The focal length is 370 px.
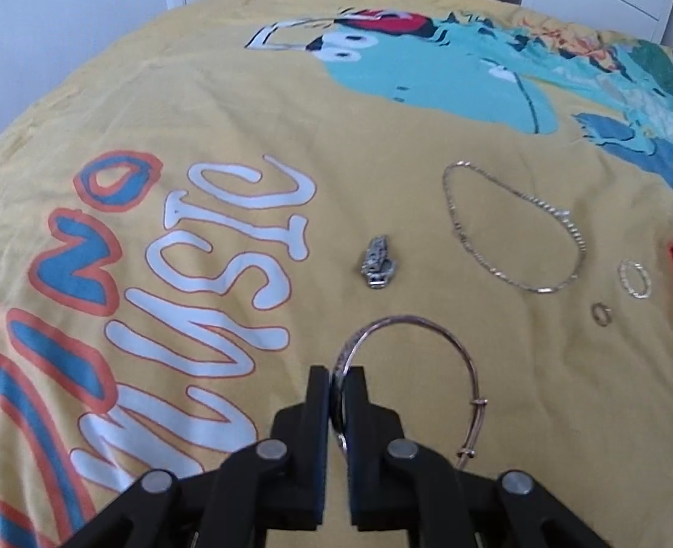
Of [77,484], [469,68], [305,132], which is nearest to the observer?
[77,484]

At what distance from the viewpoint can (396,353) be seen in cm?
21.7

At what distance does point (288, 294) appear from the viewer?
238 mm

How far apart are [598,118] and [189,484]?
0.62 metres

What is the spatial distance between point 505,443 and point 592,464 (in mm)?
67

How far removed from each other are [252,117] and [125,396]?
294 mm

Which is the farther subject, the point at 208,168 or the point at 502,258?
the point at 208,168

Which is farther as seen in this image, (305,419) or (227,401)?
(227,401)

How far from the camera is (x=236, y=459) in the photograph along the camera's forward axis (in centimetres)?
7.3

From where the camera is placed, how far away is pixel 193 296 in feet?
0.75

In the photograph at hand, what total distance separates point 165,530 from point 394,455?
0.05 meters

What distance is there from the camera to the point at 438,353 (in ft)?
0.71

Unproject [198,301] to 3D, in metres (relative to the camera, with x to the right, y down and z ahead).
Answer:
(-0.088, 0.017, 0.226)

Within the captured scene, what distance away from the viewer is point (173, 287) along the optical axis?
231mm

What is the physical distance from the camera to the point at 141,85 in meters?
0.43

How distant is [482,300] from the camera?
0.24 metres

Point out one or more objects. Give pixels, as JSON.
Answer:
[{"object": "thin wire bangle", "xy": [454, 356]}]

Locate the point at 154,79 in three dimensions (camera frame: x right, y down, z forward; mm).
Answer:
(-262, -281, 436)
